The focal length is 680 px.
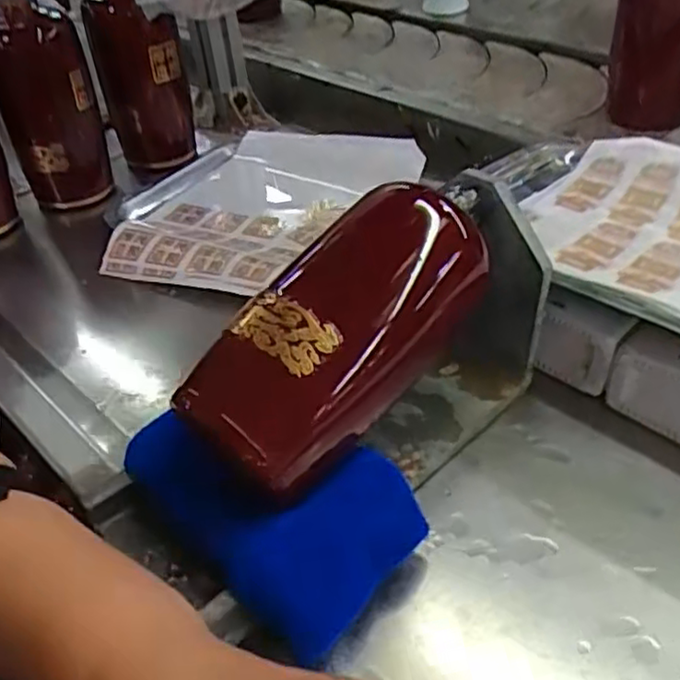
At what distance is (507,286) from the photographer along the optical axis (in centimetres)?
38.0

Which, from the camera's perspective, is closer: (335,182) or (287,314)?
(287,314)

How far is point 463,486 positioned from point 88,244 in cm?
38.5

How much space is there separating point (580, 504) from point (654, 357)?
92 millimetres

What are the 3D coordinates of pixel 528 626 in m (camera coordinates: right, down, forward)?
(0.085, 0.129, 0.307)

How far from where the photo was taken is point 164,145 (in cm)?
66.1

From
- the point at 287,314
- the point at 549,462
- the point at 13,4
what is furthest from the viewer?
the point at 13,4

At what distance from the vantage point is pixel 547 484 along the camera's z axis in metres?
0.364

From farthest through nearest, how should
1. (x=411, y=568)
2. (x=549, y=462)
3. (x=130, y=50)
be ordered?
1. (x=130, y=50)
2. (x=549, y=462)
3. (x=411, y=568)

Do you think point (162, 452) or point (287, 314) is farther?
point (162, 452)

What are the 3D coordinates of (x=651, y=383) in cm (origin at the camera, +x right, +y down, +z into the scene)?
(17.4, 2.4, 38.0)

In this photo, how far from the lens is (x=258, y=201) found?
646 millimetres

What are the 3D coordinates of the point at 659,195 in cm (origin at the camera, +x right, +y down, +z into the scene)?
(22.5, -10.2, 48.1)

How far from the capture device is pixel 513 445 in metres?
0.386

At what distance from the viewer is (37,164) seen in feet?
1.961

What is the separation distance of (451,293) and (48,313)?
1.041 feet

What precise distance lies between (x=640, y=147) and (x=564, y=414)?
9.31 inches

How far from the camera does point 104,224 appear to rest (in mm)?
574

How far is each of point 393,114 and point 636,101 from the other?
22.6 centimetres

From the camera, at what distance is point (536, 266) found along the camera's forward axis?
0.370 meters

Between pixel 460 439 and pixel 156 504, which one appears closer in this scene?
pixel 156 504

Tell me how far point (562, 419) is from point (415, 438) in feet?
0.311

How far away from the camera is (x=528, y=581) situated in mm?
327
